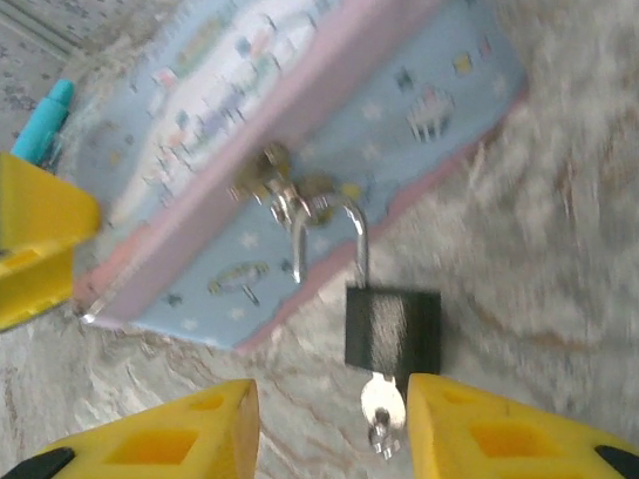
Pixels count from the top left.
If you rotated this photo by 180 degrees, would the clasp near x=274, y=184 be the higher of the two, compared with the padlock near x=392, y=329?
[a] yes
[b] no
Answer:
[b]
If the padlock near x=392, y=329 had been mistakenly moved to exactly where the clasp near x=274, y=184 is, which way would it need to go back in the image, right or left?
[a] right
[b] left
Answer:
[a]
